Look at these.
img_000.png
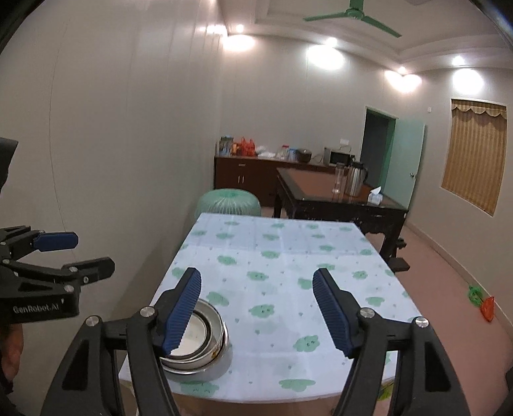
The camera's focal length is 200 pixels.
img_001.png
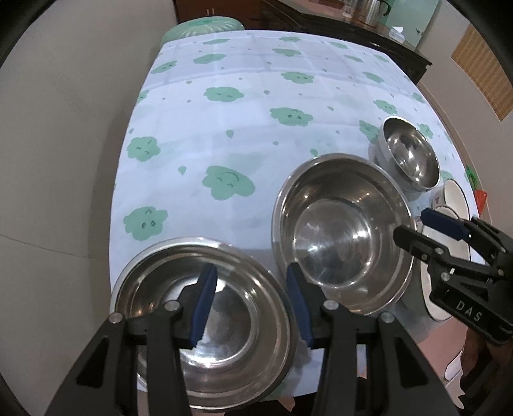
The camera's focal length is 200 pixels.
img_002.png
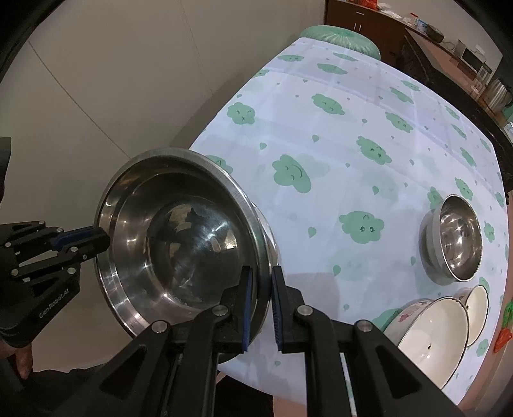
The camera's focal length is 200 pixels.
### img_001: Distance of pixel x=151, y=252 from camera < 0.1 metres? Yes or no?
no

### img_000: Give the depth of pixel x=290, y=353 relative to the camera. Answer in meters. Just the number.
0.36

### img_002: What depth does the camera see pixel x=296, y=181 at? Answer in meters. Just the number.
0.27

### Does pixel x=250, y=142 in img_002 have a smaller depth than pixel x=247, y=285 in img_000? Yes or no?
yes

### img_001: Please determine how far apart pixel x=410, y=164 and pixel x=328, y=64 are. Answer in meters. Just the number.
0.31

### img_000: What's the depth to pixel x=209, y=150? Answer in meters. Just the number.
2.51

